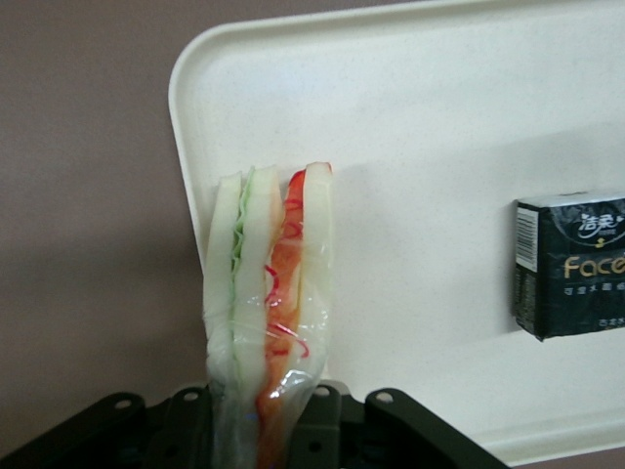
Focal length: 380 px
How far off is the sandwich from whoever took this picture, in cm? 12.6 centimetres
